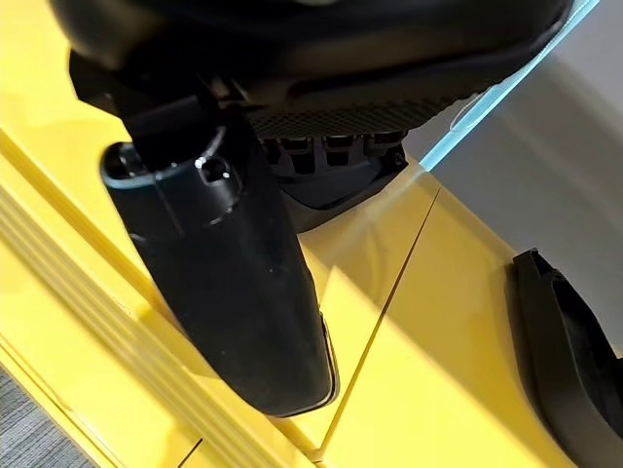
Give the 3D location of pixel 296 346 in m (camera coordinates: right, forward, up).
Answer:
(-0.004, 0.072, -0.025)

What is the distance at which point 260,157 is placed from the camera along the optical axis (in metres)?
0.06

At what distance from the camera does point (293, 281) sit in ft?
0.22

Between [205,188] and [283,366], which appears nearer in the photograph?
[205,188]

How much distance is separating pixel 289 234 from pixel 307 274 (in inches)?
0.48

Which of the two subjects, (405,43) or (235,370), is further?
(235,370)

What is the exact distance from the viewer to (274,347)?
2.78 inches

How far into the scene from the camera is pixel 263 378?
7.4cm

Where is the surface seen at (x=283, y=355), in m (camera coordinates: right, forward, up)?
(-0.007, 0.072, -0.027)

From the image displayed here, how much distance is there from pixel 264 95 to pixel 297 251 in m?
0.03

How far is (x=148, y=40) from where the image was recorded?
45mm

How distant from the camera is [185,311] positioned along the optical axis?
63 millimetres

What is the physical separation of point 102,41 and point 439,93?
5.5 cm

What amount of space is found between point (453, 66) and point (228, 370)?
76 mm

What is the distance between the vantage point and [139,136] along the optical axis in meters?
0.05

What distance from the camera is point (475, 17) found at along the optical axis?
0.126ft

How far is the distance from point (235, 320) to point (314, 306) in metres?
0.02

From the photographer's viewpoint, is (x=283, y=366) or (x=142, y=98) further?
(x=283, y=366)

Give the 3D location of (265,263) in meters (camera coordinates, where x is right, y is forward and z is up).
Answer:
(-0.010, 0.061, -0.004)

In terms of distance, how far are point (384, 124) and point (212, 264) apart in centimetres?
4.7

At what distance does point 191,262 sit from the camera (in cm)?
5.8
